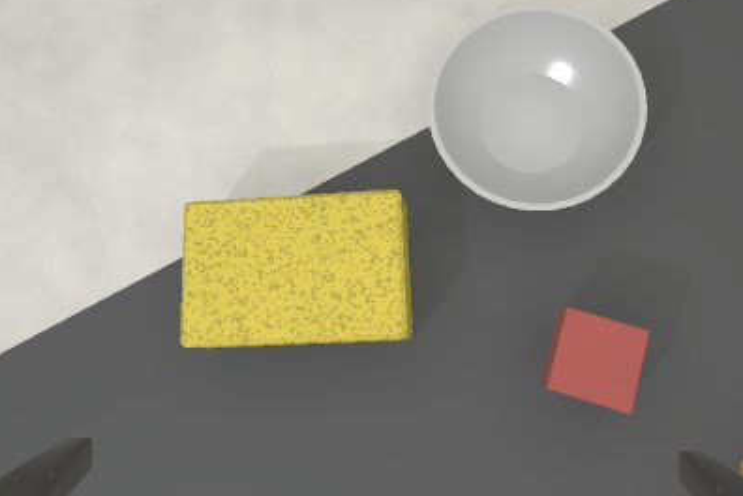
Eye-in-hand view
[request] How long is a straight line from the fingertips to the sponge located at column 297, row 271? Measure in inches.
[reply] 8.5 inches.
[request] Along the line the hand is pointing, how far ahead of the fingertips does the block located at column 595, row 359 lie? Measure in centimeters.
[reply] 19.1 centimeters.
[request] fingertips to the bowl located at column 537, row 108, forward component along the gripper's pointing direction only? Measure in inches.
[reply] 10.2 inches.
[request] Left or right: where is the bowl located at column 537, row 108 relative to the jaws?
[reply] Right.
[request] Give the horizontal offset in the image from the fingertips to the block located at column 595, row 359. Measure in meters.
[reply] Right: 0.085 meters.
